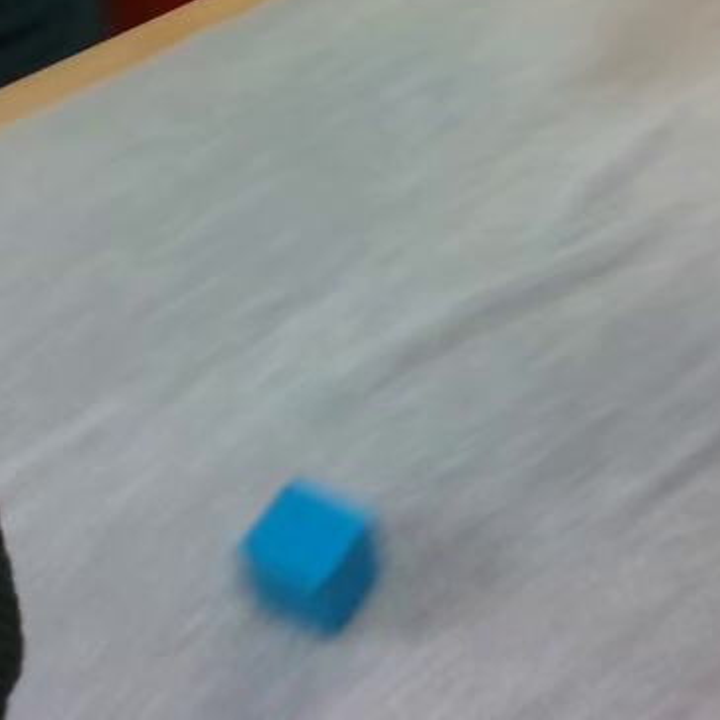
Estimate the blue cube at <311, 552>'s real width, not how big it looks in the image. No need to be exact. 0.05 metres.
